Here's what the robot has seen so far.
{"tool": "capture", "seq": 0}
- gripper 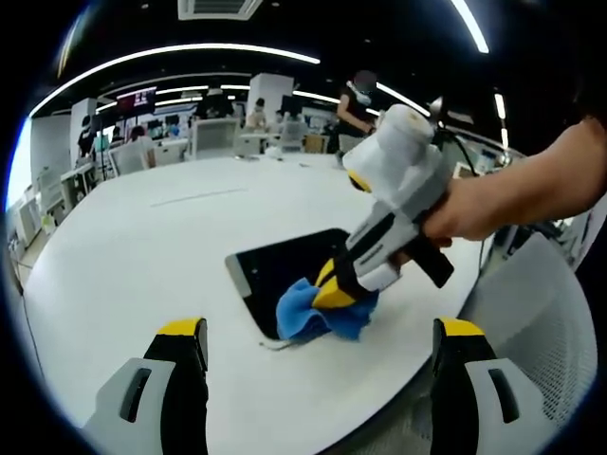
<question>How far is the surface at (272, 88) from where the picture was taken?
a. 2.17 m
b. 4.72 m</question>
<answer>b.</answer>
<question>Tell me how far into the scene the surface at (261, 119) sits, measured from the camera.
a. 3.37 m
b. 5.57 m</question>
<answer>a.</answer>
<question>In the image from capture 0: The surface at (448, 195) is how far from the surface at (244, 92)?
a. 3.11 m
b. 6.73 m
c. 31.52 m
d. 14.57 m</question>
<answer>b.</answer>
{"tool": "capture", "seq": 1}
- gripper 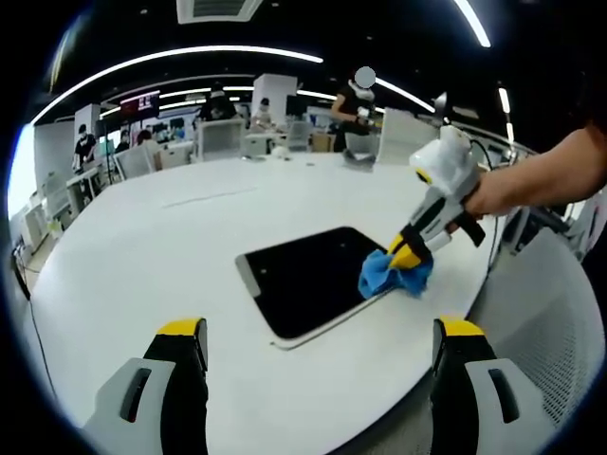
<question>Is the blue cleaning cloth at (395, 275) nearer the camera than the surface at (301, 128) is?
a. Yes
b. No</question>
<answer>a.</answer>
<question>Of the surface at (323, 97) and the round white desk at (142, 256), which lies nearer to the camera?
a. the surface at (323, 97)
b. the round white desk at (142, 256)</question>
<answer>b.</answer>
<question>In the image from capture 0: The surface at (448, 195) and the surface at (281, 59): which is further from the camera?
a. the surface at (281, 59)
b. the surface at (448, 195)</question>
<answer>a.</answer>
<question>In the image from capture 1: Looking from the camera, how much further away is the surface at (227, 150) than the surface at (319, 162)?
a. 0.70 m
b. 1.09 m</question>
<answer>a.</answer>
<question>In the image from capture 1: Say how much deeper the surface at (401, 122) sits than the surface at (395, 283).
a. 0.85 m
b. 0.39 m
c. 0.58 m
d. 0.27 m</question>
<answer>a.</answer>
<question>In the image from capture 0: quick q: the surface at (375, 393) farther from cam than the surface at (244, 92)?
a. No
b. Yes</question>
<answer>a.</answer>
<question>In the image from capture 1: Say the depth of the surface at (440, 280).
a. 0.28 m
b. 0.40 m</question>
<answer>a.</answer>
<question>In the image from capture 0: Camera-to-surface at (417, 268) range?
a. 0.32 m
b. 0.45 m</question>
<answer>a.</answer>
